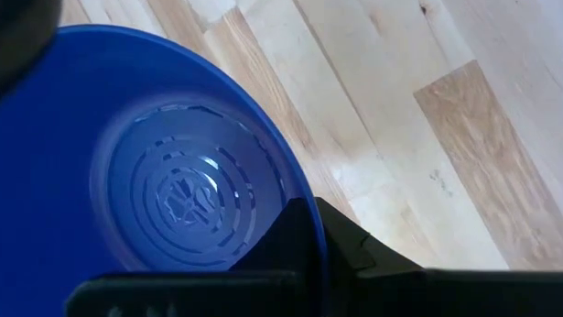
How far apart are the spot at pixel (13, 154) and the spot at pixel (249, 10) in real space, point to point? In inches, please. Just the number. 8.6
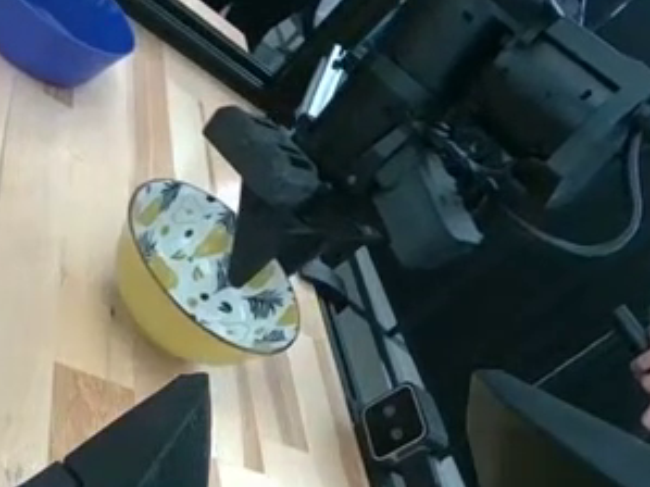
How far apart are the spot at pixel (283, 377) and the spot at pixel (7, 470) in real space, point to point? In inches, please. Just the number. 8.9
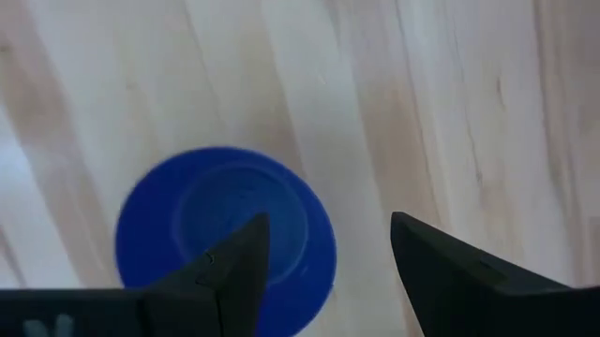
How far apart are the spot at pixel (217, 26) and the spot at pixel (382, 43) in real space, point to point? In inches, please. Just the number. 3.9
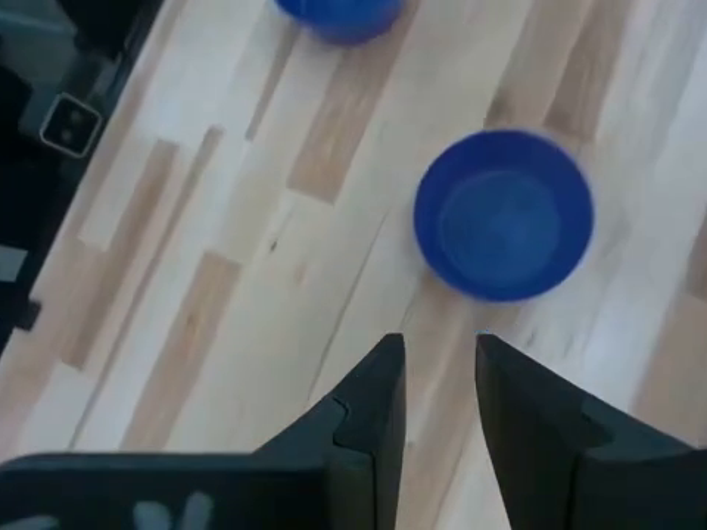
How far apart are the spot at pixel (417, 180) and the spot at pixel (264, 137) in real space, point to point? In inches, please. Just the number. 5.4
